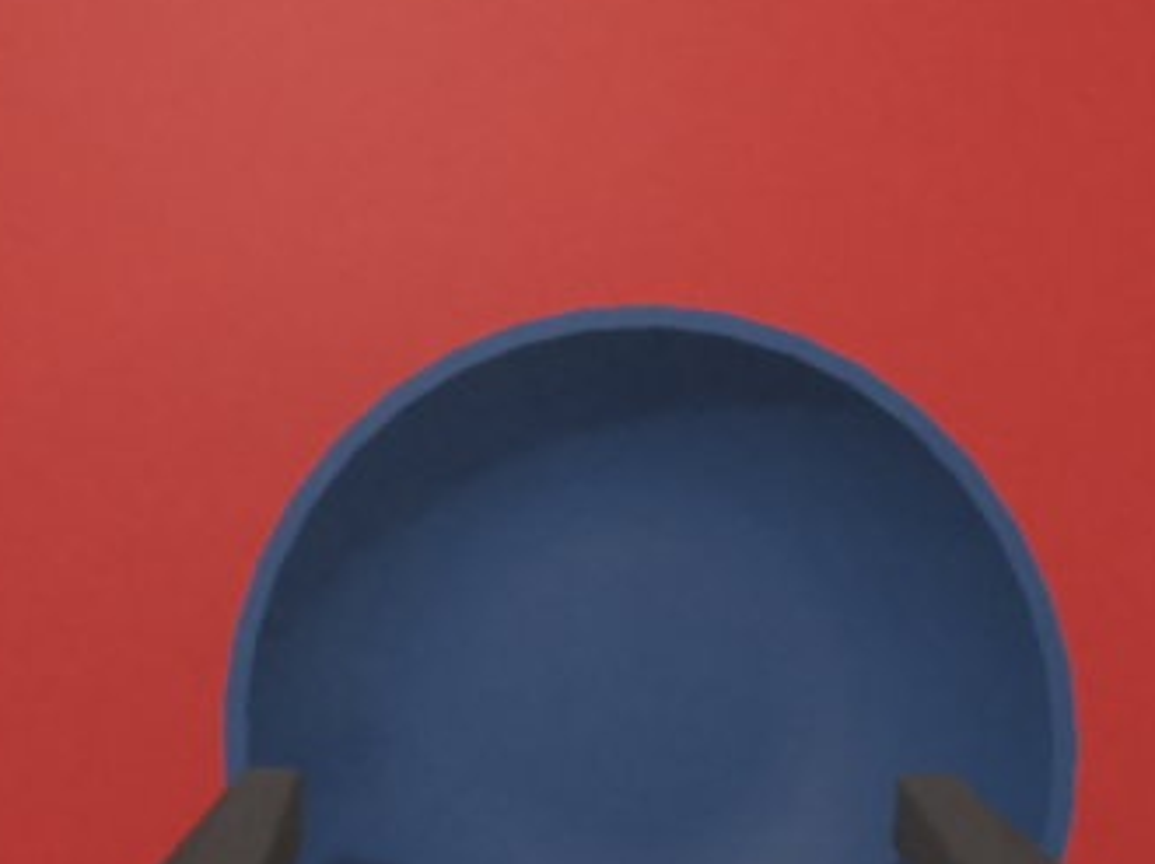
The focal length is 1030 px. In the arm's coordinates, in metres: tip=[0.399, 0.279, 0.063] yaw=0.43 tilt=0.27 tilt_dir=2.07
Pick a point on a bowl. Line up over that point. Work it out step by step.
Bowl: pixel (642, 736)
Where the gripper would land: (581, 729)
Offset right in the image ≈ 0.009 m
Offset up in the image ≈ -0.001 m
Image right, in the arm's axes = (cos(yaw), sin(yaw)) = (cos(0.43), sin(0.43)) = (0.909, 0.417)
Image up, in the arm's axes = (-sin(yaw), cos(yaw)) = (-0.417, 0.909)
Move = offset right × image right + offset up × image up = 0.009 × (0.909, 0.417) + (-0.001) × (-0.417, 0.909) = (0.009, 0.003) m
Target = tip + move = (0.399, 0.279) + (0.009, 0.003) = (0.408, 0.282) m
Distance to move = √(0.009² + 0.003²) = 0.009 m
Lined up already (within 0.02 m)? 0.009 < 0.02, so yes
